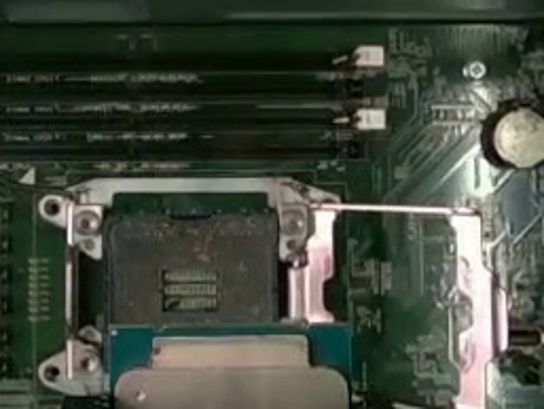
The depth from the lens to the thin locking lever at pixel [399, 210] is 29.6 cm.
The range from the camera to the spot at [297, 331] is 16.2 cm.
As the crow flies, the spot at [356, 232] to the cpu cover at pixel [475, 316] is 5.6 cm.
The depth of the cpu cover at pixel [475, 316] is 25.3 cm.
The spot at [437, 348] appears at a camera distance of 30.1 cm.
